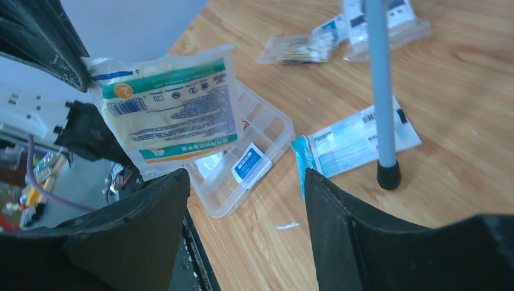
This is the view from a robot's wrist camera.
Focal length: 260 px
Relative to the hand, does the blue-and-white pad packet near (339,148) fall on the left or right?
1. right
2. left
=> 1.
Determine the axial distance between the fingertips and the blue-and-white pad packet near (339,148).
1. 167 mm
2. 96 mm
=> 2.
